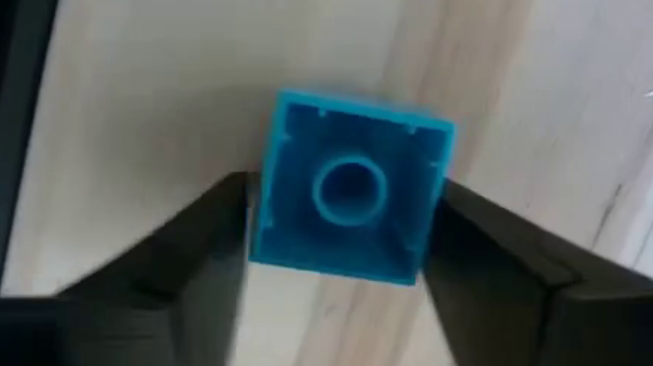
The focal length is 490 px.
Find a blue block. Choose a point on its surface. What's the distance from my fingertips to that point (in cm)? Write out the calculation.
Where the fingertips would meet: pixel (342, 198), depth ≈ 10.9 cm
Blue block: pixel (360, 153), depth ≈ 9.2 cm
Forward = object depth - fingertip depth = 9.2 - 10.9 = -1.7 cm
Right of the fingertips ≈ 0.2 cm
Down from the fingertips ≈ -1.1 cm
Straight-line distance = sqrt(forward^2 + right^2 + down^2) = sqrt((-1.7)^2 + 0.2^2 + (-1.1)^2) = 2.0 cm
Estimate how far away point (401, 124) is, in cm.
9.1
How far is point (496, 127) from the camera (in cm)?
10.9
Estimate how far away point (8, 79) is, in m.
0.101
